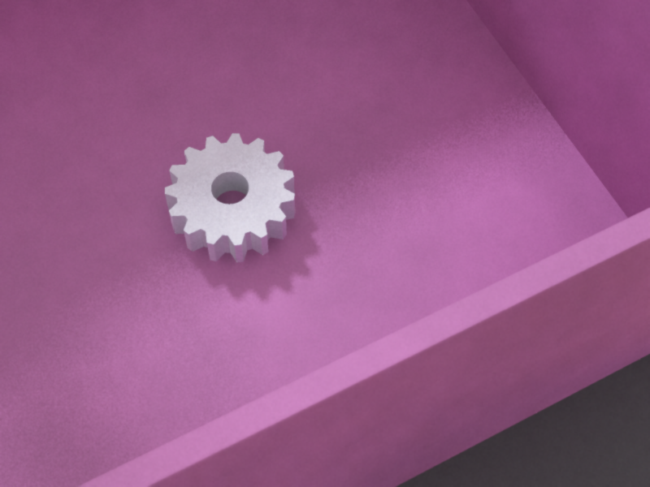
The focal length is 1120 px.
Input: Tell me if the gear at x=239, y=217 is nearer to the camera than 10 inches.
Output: No
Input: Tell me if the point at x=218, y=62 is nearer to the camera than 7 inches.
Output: No
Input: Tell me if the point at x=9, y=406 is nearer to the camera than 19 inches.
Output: Yes
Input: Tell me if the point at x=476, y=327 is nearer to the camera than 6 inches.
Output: No
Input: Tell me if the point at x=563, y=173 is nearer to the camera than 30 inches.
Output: Yes
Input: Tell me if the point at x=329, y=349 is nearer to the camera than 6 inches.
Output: No
